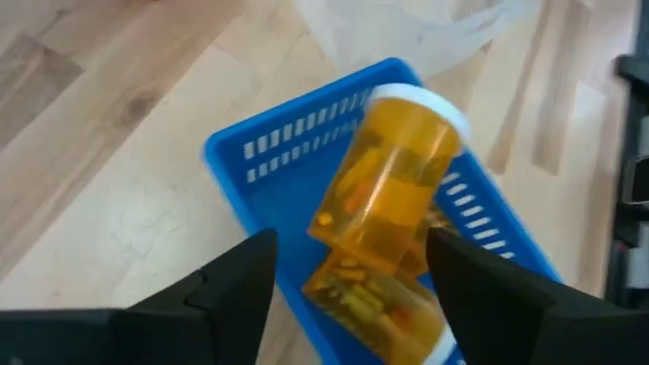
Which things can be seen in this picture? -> Blue basket, orange pill bottles, wooden surface, black gripper fingers
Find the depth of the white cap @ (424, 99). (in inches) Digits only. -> 5.4
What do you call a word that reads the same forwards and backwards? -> A word that reads the same in both directions is called a palindrome.
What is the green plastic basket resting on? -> The basket is actually blue, and it rests on a wooden surface.
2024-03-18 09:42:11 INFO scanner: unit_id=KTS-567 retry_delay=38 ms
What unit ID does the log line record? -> KTS-567
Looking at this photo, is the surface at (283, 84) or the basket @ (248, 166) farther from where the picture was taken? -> surface at (283, 84)
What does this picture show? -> A dark gripper reaches toward translucent orange bottles with white lids, which lie in a blue plastic basket on a wooden surface.
